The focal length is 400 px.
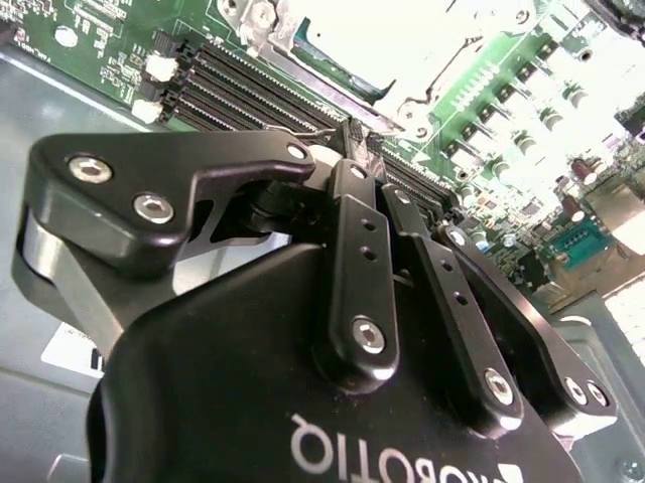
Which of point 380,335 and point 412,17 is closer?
point 380,335

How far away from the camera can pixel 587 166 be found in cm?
18.1

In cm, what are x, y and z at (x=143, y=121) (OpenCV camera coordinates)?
(-7.3, -4.9, 16.3)

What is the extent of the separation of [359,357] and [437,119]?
13.9 centimetres

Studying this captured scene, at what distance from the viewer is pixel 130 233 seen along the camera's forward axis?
7.0cm

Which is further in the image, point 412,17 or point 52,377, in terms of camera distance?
point 412,17

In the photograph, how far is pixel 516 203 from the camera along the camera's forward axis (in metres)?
0.202

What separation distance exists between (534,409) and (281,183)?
86mm

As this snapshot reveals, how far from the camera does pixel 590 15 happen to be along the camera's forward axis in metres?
0.146

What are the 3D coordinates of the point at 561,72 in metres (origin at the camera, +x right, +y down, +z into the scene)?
(0.096, -0.067, 0.158)

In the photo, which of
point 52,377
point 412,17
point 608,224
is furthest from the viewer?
point 608,224

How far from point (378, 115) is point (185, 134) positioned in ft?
0.322

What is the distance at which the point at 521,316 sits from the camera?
109mm

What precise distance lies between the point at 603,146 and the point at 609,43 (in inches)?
1.83

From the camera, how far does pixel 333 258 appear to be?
0.088m

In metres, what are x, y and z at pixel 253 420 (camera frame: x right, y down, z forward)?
(-0.010, 0.026, 0.057)

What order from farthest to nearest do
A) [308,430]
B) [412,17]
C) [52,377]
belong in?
1. [412,17]
2. [52,377]
3. [308,430]

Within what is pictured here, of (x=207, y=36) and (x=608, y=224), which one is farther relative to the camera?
(x=608, y=224)

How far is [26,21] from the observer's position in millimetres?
157

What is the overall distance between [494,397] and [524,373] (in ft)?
0.110

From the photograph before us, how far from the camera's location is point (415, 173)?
0.191 meters

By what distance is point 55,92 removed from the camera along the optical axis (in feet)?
0.538
